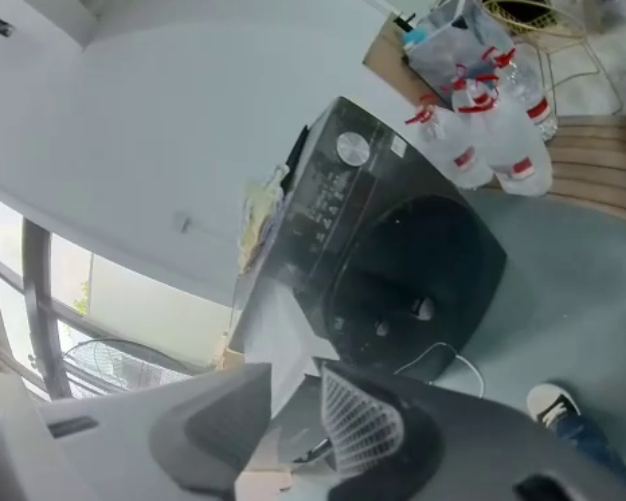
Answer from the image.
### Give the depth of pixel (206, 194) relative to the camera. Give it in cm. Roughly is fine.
96 cm

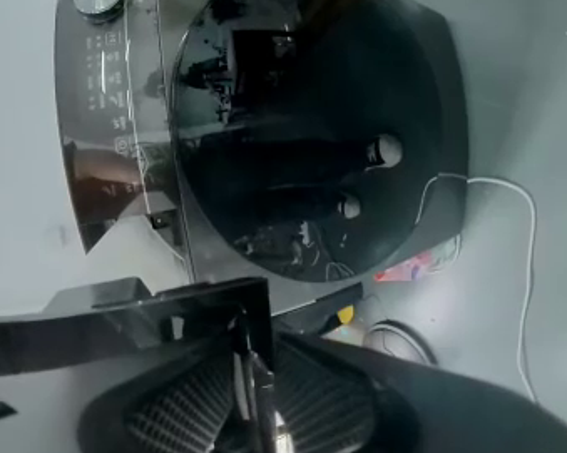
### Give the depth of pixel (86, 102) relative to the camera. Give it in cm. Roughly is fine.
22 cm

